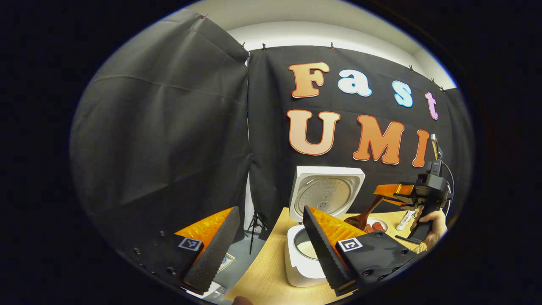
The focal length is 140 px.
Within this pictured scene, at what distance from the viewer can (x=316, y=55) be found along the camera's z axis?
0.67m

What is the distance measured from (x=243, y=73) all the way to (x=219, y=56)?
302 millimetres

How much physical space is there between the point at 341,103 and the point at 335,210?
67.3 centimetres

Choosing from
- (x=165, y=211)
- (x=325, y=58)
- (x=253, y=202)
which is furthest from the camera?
(x=253, y=202)

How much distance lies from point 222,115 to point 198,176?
1.227ft

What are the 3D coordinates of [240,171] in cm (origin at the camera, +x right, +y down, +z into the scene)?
(-20.3, 13.3, 89.4)

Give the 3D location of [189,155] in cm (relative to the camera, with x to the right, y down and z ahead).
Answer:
(-32.3, 0.8, 47.1)

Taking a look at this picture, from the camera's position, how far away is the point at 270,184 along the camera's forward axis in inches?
40.09

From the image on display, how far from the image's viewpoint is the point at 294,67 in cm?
75.3

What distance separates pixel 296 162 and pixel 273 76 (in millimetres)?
709

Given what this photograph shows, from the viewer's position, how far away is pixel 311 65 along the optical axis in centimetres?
70.8

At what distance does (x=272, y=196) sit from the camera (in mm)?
1041

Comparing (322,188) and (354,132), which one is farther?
(354,132)

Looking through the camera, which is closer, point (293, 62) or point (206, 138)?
point (206, 138)

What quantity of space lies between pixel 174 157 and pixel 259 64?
3.093 feet

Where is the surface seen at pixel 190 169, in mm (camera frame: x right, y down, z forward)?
(-326, 70, 481)

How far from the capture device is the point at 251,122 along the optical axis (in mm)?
929

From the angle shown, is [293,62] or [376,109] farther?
[293,62]

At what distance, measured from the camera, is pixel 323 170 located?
1.221 feet

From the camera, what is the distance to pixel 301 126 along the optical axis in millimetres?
822

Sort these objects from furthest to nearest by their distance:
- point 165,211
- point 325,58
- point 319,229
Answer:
point 325,58
point 165,211
point 319,229

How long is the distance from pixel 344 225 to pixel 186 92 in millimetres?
613

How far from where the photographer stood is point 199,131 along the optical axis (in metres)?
0.51
